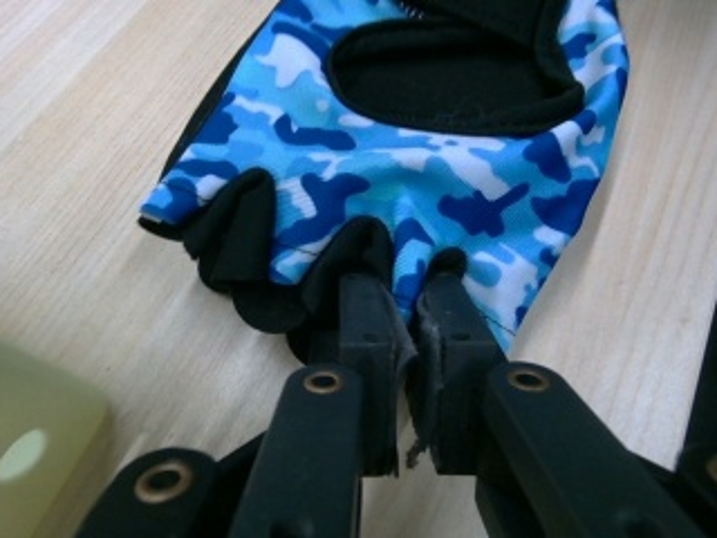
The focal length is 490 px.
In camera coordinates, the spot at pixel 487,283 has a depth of 9.2cm.
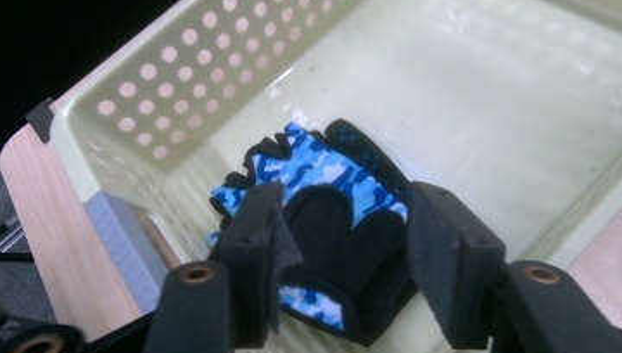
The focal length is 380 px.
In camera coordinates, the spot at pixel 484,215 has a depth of 19.0cm.
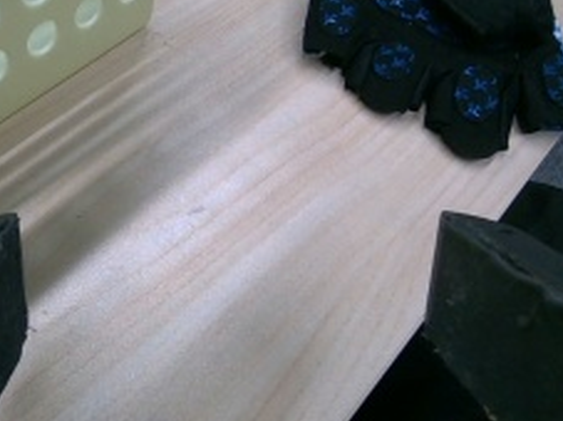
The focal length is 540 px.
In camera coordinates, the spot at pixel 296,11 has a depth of 18.2cm.
